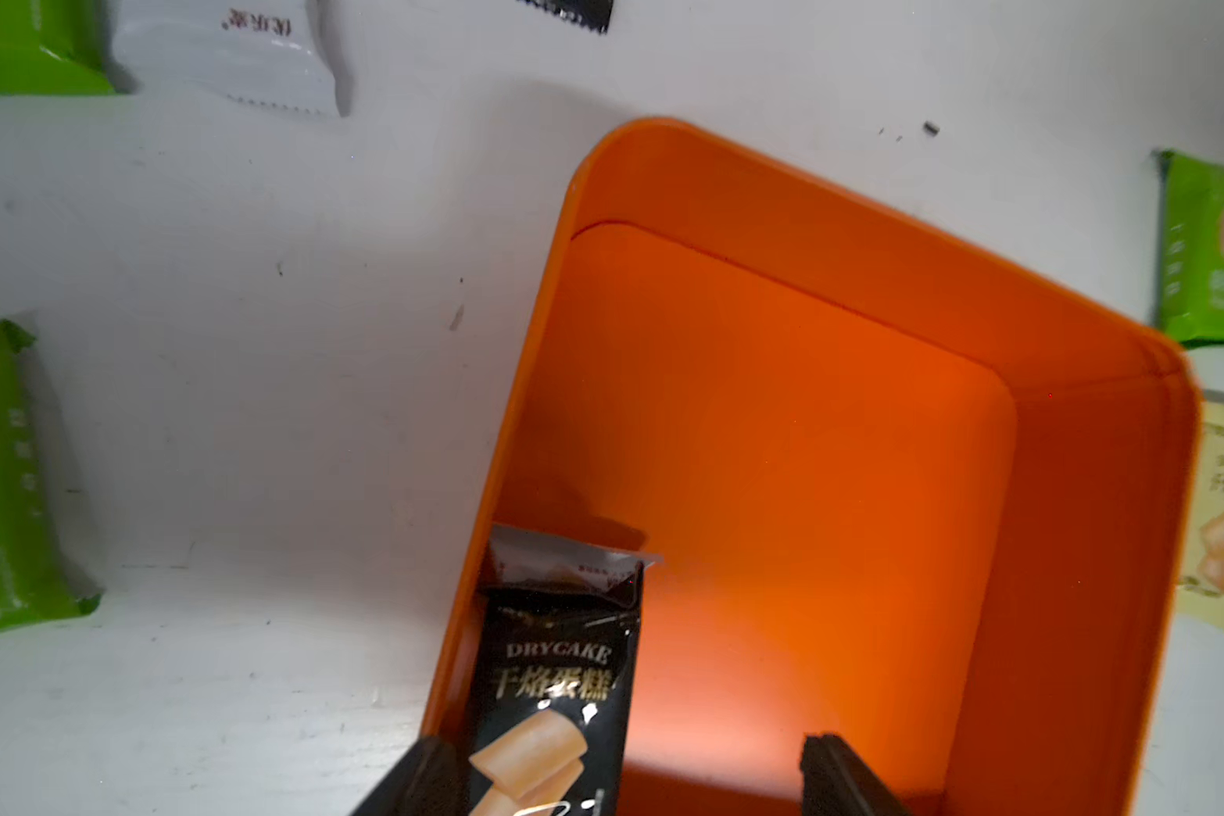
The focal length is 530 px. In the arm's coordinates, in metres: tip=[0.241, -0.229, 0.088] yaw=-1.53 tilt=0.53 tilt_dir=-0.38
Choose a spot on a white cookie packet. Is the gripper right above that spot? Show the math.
White cookie packet: pixel (241, 47)
Where the gripper would land: (593, 668)
Gap right in the image ~ -0.092 m
Gap up in the image ~ 0.156 m
Image right, in the arm's axes = (cos(yaw), sin(yaw)) = (cos(-1.53), sin(-1.53)) = (0.041, -0.999)
Image up, in the arm's axes = (-sin(yaw), cos(yaw)) = (0.999, 0.041)
Move = gap right * image right + gap up * image up = -0.092 * (0.041, -0.999) + 0.156 * (0.999, 0.041) = (0.152, 0.098) m
Target = tip + move = (0.241, -0.229) + (0.152, 0.098) = (0.393, -0.131) m
Length of the move = sqrt(0.152**2 + 0.098**2) = 0.181 m
Lined up (within 0.02 m)? 0.181 >= 0.02, so no
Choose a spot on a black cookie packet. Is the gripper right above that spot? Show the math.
Black cookie packet: pixel (553, 675)
Where the gripper would land: (593, 668)
Gap right in the image ~ -0.010 m
Gap up in the image ~ -0.001 m
Image right, in the arm's axes = (cos(yaw), sin(yaw)) = (cos(-1.53), sin(-1.53)) = (0.041, -0.999)
Image up, in the arm's axes = (-sin(yaw), cos(yaw)) = (0.999, 0.041)
Move = gap right * image right + gap up * image up = -0.010 * (0.041, -0.999) + (-0.001) * (0.999, 0.041) = (-0.001, 0.010) m
Target = tip + move = (0.241, -0.229) + (-0.001, 0.010) = (0.240, -0.219) m
Length of the move = sqrt((-0.001)**2 + 0.010**2) = 0.010 m
Lined up (within 0.02 m)? 0.010 < 0.02, so yes
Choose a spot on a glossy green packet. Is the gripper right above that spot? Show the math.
Glossy green packet: pixel (1220, 212)
Where the gripper would land: (593, 668)
Gap right in the image ~ 0.253 m
Gap up in the image ~ 0.142 m
Image right, in the arm's axes = (cos(yaw), sin(yaw)) = (cos(-1.53), sin(-1.53)) = (0.041, -0.999)
Image up, in the arm's axes = (-sin(yaw), cos(yaw)) = (0.999, 0.041)
Move = gap right * image right + gap up * image up = 0.253 * (0.041, -0.999) + 0.142 * (0.999, 0.041) = (0.152, -0.247) m
Target = tip + move = (0.241, -0.229) + (0.152, -0.247) = (0.393, -0.476) m
Length of the move = sqrt(0.152**2 + (-0.247)**2) = 0.290 m
Lined up (within 0.02 m)? 0.290 >= 0.02, so no
